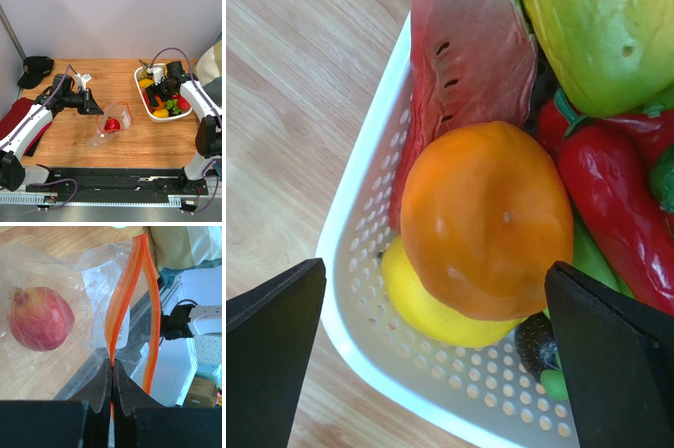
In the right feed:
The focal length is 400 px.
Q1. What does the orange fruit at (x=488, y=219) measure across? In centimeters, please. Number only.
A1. 7.4

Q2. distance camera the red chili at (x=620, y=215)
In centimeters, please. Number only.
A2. 16.1

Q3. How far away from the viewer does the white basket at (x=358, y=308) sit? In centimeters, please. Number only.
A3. 21.4

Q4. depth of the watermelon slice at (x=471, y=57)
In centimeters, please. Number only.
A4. 15.2

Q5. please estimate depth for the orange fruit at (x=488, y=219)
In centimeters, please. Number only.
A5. 15.5

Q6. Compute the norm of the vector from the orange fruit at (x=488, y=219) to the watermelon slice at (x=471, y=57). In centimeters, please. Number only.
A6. 6.2

